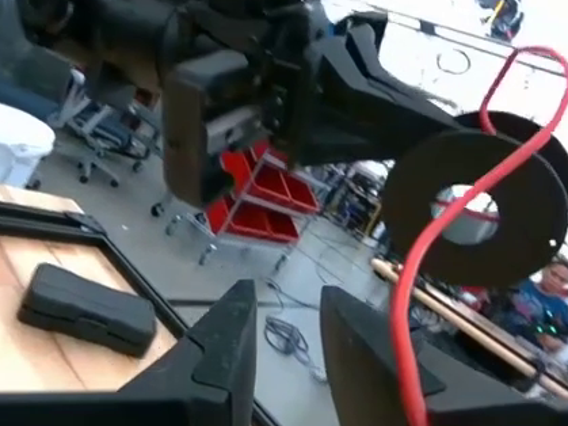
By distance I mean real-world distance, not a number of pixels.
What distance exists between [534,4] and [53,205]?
12.629 ft

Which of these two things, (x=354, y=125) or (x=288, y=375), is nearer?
(x=354, y=125)

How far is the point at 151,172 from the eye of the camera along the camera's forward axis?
14.595 feet

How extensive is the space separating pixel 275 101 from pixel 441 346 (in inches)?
98.25

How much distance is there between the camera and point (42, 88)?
2.655 meters

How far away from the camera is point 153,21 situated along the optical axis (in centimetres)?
23.7

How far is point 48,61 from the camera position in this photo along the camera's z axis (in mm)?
2629

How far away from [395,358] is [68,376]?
45.6 centimetres

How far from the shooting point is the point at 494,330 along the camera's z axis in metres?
2.369

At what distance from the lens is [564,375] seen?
219.4cm

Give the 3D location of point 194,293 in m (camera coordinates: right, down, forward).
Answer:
(-0.558, 0.500, 2.673)

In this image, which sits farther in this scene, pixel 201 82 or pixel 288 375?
pixel 288 375

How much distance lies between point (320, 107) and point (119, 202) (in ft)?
11.372

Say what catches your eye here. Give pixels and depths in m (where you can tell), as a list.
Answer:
- round black reel (532, 210): 0.167 m
- red cord (406, 346)

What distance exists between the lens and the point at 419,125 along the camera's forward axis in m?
0.197

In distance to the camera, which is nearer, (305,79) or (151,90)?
(305,79)

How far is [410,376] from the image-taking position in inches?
2.53

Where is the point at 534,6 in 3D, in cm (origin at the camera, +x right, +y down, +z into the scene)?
(186.0, -154.0, 345.9)
